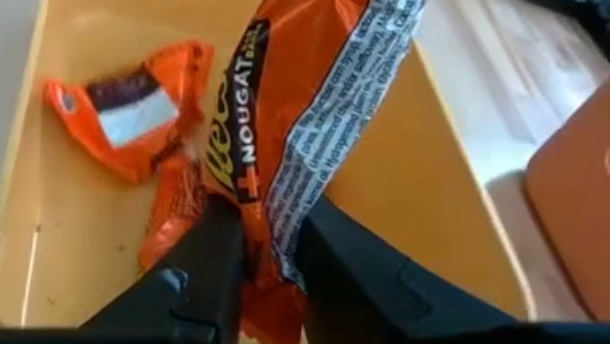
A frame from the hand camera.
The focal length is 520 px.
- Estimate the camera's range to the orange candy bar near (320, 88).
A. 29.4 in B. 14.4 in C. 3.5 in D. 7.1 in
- C
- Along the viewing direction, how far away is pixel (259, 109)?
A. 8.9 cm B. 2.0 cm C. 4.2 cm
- A
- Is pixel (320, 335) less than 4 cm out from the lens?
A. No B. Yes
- A
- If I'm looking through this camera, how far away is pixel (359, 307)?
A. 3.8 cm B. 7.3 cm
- B
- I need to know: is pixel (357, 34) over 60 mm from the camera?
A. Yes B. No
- A
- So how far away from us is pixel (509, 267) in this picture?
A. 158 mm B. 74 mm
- A
